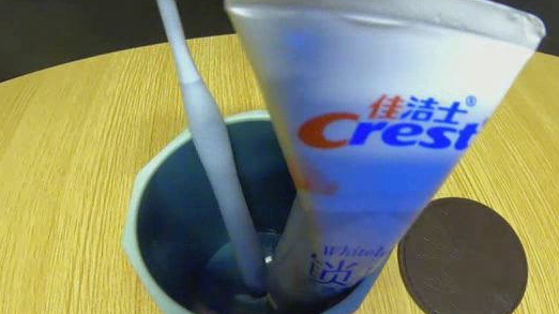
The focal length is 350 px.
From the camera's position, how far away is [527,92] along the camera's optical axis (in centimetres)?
34.7

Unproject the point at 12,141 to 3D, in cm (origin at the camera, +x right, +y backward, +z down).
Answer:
(-27.8, -27.6, -3.0)

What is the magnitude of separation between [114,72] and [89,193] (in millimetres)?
179

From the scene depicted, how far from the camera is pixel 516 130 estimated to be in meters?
0.291

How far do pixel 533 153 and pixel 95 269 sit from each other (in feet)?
1.311

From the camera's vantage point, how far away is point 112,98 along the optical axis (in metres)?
0.314

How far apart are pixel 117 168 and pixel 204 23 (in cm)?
20.7

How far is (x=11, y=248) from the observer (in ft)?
0.655

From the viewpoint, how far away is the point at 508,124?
0.968 ft

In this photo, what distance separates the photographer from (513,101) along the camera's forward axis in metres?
0.329

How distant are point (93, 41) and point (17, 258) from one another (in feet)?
0.880

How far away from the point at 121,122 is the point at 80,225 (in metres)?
0.119

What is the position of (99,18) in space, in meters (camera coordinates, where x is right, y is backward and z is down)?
(-0.182, -0.294, -0.173)

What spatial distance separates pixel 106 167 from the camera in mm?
257

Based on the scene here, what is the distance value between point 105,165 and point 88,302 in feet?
0.428

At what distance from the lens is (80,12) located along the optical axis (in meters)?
0.278

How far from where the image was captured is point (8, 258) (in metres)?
0.193

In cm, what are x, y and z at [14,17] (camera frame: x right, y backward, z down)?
(-26.9, -24.7, -18.3)
